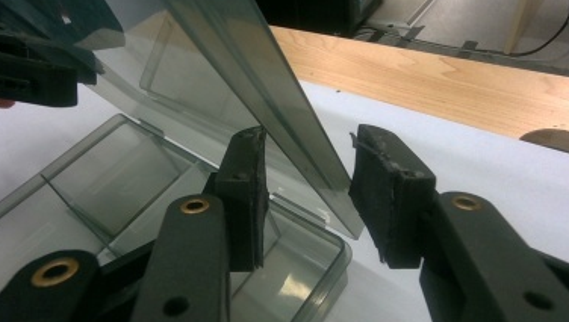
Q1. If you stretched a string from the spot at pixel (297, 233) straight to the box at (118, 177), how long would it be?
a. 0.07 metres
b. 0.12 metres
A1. b. 0.12 metres

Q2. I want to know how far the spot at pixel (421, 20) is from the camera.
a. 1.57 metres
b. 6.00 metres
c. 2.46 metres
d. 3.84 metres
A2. a. 1.57 metres

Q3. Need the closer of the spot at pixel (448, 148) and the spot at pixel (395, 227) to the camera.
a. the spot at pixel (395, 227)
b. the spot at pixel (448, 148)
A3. a. the spot at pixel (395, 227)

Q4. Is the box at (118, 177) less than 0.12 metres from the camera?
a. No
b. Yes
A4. a. No

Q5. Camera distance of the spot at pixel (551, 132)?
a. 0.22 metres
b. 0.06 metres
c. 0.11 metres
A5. a. 0.22 metres

